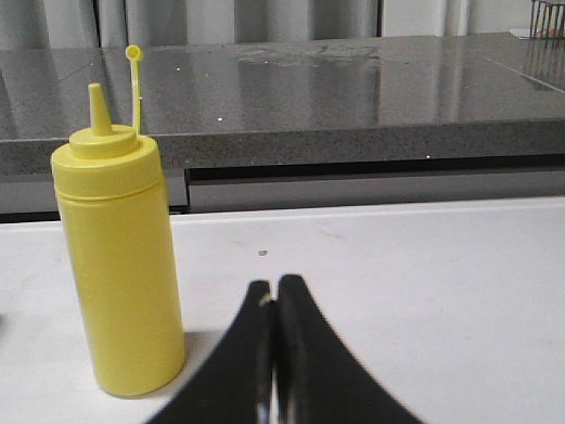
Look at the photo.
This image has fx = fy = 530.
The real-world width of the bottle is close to 6 centimetres.
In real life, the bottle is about 20 centimetres long.
